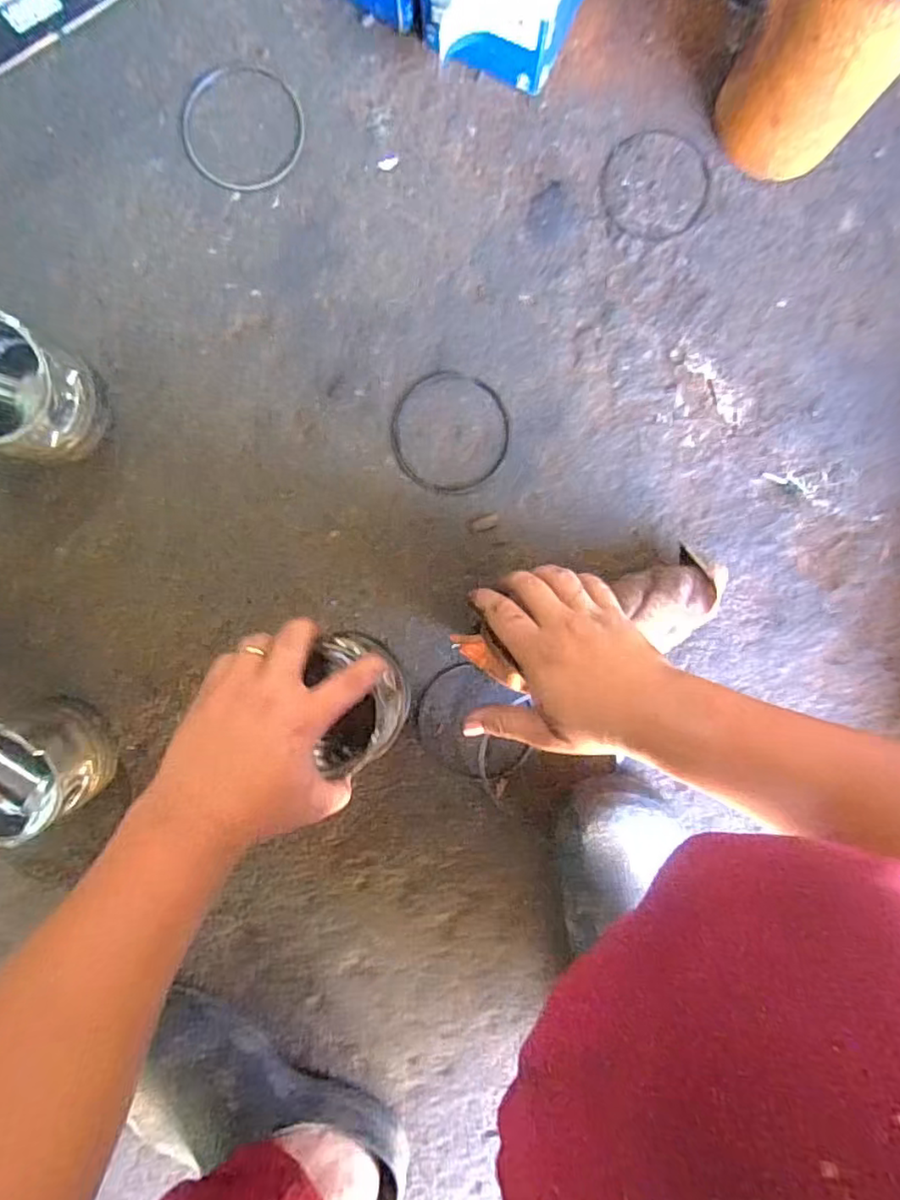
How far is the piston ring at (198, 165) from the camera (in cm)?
48.0
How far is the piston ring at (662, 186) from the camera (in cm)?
49.1
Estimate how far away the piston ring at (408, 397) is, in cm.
50.0
